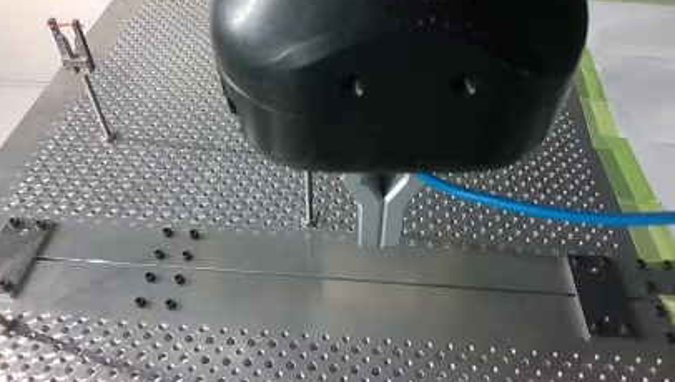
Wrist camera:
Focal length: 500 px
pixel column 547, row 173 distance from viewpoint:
65.9 centimetres
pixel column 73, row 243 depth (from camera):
56.2 centimetres
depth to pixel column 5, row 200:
60.4 centimetres
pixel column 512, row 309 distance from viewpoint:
51.9 centimetres
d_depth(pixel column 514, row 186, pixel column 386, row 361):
16.2 centimetres
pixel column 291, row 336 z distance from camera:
49.1 centimetres
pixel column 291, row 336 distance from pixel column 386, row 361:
9.5 centimetres
